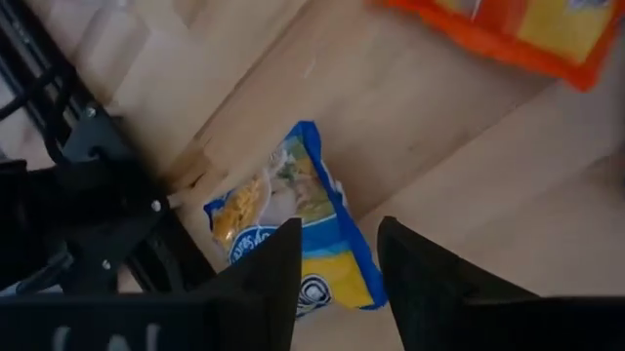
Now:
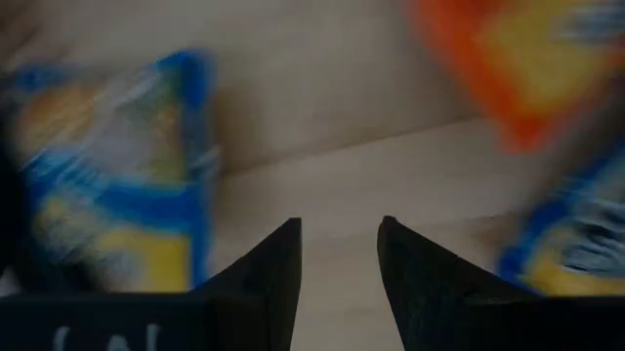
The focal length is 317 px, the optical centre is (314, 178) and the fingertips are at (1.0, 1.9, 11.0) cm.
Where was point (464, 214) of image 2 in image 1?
[572, 166]
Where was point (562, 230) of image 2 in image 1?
out of view
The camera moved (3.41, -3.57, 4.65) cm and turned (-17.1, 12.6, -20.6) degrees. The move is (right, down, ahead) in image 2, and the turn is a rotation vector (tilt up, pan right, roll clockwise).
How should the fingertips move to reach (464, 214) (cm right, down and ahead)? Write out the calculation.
In image 1: (572, 166)
Lens distortion: small
With the camera's turn undone = (572, 166) rotated by (17.1, -12.6, 20.6) degrees = (481, 149)
Parallax in y = 149 - 214 = -65 px
Pixels from centre = 149 - 178 = -29 px
Depth = (focal length * move down - pixels from centre * move ahead) / parallax = (317 * (-3.57) - (-29) * 4.65) / (-65) = (-1131.69 - (-134.85)) / (-65) = -996.84 / (-65) = 15.3 cm
Right of the camera = (x - centre x) * depth / focal length = (464 - 314) * 15.3 / 317 = 7.2 cm
Down from the camera = (y - centre y) * depth / focal length = (214 - 178) * 15.3 / 317 = 1.7 cm
From the fingertips = (right, down, depth) - fingertips = (7.2, 1.7, 15.3) - (1.0, 1.9, 11.0) = (6.2, -0.2, 4.3) cm
Between the fingers? no
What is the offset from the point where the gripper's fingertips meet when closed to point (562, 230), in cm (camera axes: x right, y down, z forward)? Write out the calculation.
In image 1: out of view, so can't triangulate
Depth by eye ≈ 13.5 cm
Right of the camera ≈ 10.7 cm
Down from the camera ≈ 2.3 cm
From the fingertips = (right, down, depth) - fingertips = (10.7, 2.3, 13.5) - (1.0, 1.9, 11.0) = (9.7, 0.4, 2.5) cm
Between the fingers? no
